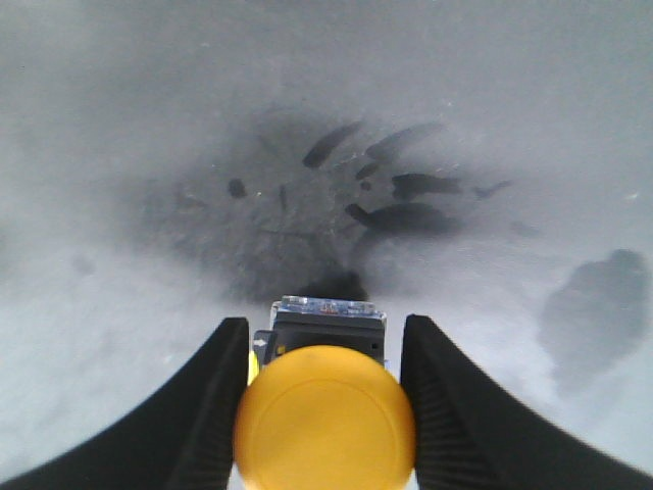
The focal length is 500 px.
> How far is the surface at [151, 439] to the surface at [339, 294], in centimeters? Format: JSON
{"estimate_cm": 12.1}
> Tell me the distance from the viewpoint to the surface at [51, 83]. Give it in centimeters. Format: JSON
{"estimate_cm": 18.3}
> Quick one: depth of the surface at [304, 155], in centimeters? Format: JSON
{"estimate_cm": 18.5}
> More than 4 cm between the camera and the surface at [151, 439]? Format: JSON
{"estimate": true}
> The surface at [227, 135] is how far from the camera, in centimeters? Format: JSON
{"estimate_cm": 18.5}
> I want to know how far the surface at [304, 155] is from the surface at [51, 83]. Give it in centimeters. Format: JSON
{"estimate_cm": 9.4}
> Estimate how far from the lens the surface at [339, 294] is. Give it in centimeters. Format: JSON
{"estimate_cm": 18.7}
